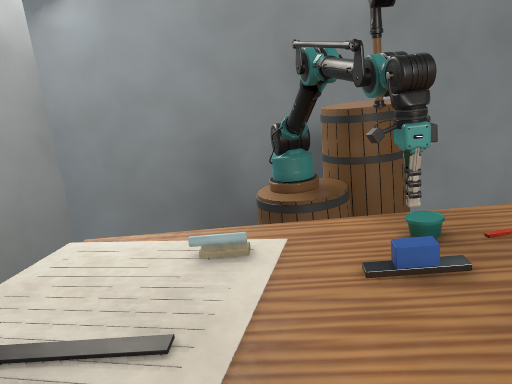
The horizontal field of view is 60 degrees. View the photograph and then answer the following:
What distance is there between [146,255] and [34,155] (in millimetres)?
1477

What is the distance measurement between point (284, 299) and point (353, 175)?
1056 millimetres

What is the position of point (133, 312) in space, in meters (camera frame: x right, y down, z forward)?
(-0.251, 0.247, 0.907)

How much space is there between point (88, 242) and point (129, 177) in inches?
63.49

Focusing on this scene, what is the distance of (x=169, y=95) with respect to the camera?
278.4 cm

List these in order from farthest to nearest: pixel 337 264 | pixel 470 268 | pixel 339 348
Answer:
pixel 337 264 > pixel 470 268 > pixel 339 348

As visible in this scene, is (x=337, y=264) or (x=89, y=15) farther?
(x=89, y=15)

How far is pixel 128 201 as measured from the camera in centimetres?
298.2

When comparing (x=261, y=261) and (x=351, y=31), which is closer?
(x=261, y=261)

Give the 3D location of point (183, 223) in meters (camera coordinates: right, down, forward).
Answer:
(-0.491, 0.213, 2.997)

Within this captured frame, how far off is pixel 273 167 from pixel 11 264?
4.397 feet

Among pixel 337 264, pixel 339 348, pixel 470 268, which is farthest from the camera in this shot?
pixel 337 264

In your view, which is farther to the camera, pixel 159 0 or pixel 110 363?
pixel 159 0

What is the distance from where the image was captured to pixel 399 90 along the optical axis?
847mm

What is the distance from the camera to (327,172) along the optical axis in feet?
6.426

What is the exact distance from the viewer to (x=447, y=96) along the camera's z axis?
2678 millimetres

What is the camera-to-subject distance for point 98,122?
2.858 metres

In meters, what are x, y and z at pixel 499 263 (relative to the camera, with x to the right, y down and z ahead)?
(0.520, 0.153, 0.945)

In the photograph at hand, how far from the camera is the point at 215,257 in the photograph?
1.141 m

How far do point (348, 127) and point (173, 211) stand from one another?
1546 millimetres

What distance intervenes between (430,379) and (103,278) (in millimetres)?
781

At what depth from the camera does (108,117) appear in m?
2.845

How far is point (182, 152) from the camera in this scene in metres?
2.872
